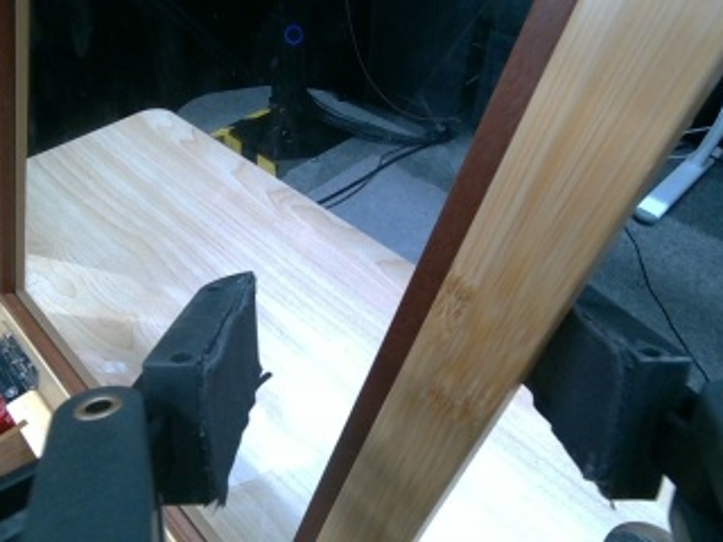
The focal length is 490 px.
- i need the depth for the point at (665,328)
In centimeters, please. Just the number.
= 116.3
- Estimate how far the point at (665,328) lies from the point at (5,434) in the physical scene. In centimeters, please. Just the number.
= 129.4
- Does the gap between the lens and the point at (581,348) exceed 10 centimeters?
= no
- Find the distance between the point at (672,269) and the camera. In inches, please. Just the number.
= 50.8
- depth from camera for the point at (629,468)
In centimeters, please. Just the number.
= 7.2
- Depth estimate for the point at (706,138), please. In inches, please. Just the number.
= 60.0
